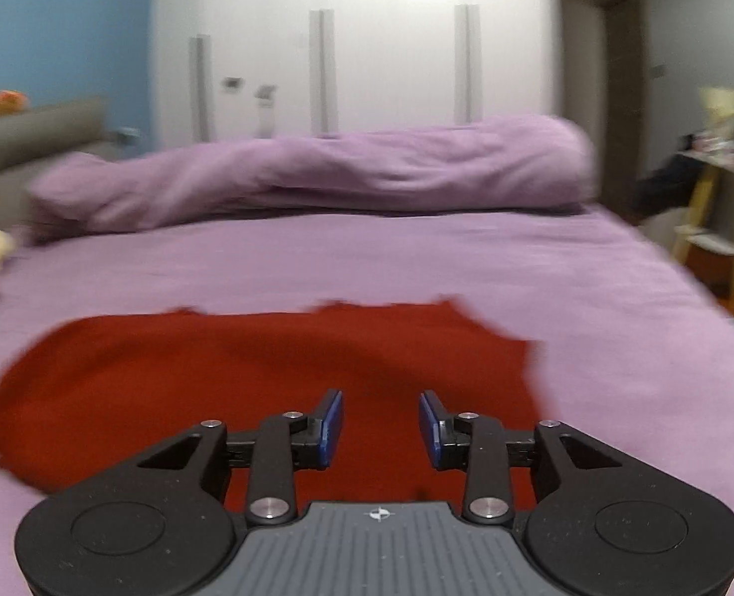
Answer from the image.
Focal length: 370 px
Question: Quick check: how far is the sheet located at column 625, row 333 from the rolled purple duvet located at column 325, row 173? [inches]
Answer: 24 inches.

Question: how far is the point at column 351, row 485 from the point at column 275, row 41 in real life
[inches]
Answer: 90 inches.

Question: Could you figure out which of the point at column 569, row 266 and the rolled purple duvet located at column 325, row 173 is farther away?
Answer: The rolled purple duvet located at column 325, row 173.

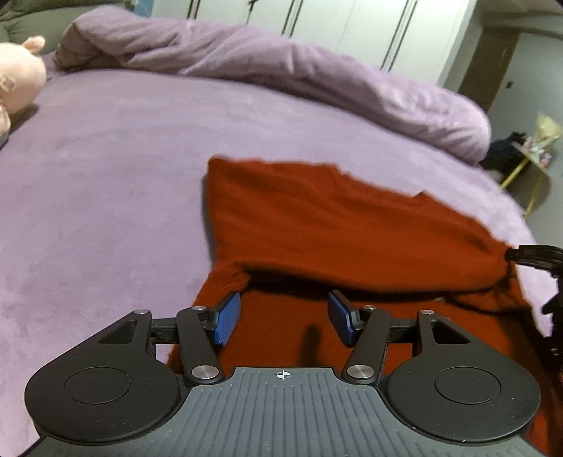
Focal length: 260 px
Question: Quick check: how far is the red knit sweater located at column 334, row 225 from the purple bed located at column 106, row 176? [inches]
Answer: 10 inches.

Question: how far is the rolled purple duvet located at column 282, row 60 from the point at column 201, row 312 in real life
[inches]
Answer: 28 inches.

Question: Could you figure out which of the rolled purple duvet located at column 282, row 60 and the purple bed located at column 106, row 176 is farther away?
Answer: The rolled purple duvet.

